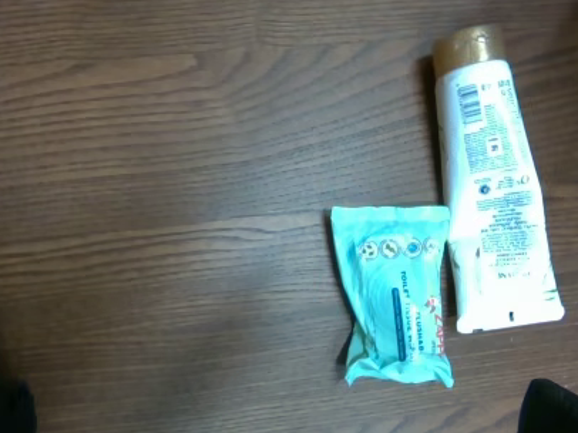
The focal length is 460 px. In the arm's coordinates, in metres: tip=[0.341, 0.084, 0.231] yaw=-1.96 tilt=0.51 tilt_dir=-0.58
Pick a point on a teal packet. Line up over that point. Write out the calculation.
Teal packet: pixel (389, 238)
Spot straight below the gripper: (231, 302)
Error right in the image ≈ 0.108 m
Error up in the image ≈ 0.047 m
Image right, in the arm's axes = (cos(yaw), sin(yaw)) = (cos(-1.96), sin(-1.96)) = (-0.379, -0.925)
Image up, in the arm's axes = (-sin(yaw), cos(yaw)) = (0.925, -0.379)
Move = error right * image right + error up * image up = 0.108 * (-0.379, -0.925) + 0.047 * (0.925, -0.379) = (0.003, -0.118) m
Goal = tip + move = (0.341, 0.084) + (0.003, -0.118) = (0.344, -0.034) m
Distance to move = sqrt(0.003^2 + (-0.118)^2) = 0.118 m
Lined up to begin with (within 0.02 m)? 0.118 >= 0.02, so no
